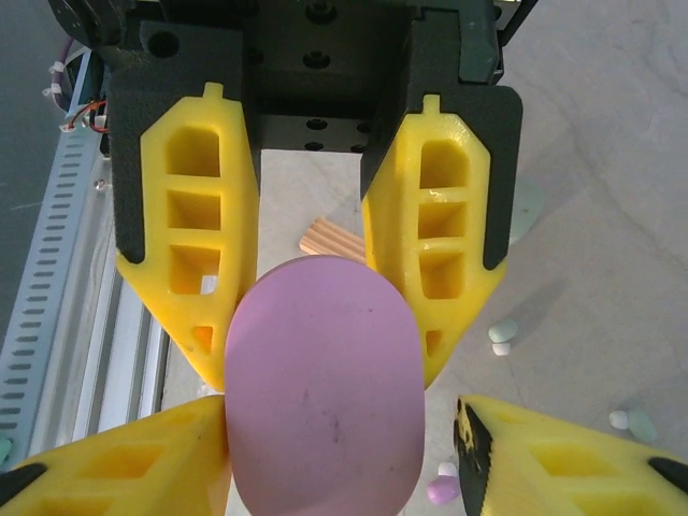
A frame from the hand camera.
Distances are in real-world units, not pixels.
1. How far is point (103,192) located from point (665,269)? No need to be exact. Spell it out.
forty-eight centimetres
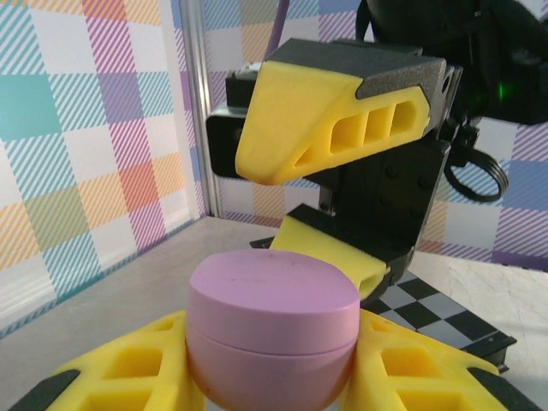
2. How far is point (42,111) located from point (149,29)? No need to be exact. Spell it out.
twenty-nine centimetres
